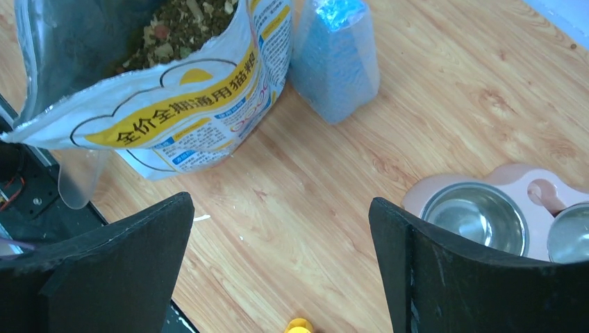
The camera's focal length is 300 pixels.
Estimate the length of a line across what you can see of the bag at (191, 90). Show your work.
Actual span ≈ 24.2 cm
Edge pixels: (28, 90), (281, 90)
Span in the image = 281 - 28 = 253 px
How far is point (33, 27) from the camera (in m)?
0.192
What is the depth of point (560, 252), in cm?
40.2
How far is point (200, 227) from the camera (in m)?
0.450
